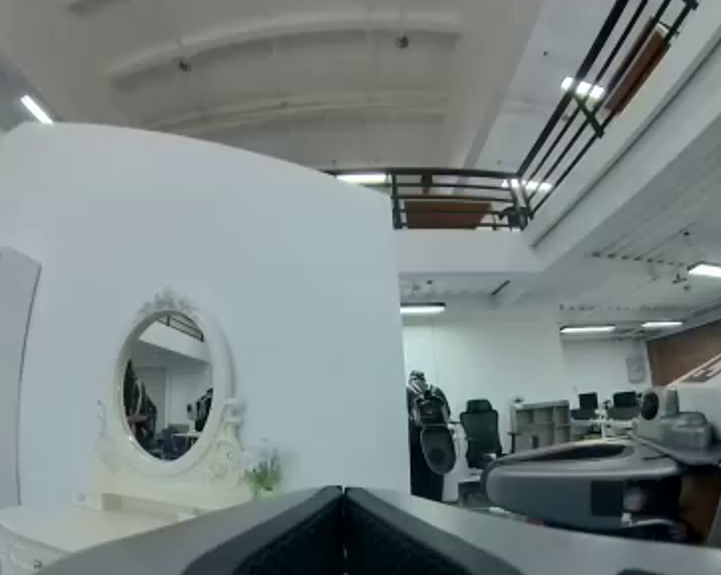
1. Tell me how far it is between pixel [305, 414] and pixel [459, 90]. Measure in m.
5.42 meters
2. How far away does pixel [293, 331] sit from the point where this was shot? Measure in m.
1.11 meters
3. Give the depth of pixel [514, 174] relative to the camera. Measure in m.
3.59 meters
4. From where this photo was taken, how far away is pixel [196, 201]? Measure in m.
1.33 meters
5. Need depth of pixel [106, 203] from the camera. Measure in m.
1.32 meters
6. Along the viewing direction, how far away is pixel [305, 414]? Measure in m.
0.99 meters
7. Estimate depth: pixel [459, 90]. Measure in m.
4.52 meters
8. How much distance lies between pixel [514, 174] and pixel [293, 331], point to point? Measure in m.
3.69 meters
